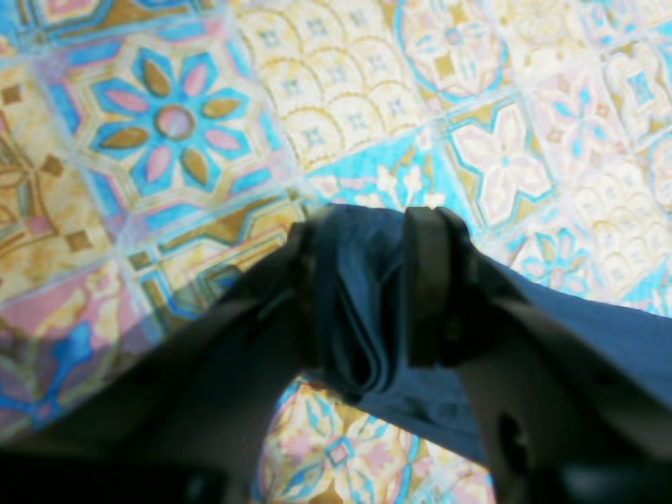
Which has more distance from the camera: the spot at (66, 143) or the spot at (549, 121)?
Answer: spot at (549, 121)
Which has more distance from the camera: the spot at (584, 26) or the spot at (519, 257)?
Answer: spot at (584, 26)
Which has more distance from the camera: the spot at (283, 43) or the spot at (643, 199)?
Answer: spot at (643, 199)
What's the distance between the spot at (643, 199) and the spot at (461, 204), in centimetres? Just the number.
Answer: 18.4
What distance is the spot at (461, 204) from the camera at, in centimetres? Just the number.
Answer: 23.0
